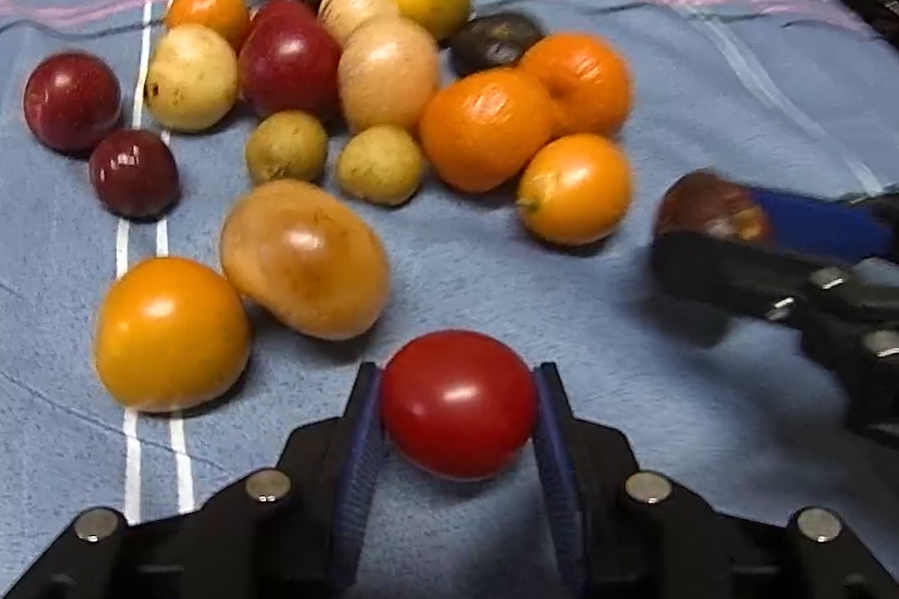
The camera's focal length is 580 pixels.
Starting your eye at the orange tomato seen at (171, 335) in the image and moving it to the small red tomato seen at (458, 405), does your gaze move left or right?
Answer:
right
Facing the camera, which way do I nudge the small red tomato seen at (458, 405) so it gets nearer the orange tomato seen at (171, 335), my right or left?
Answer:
right
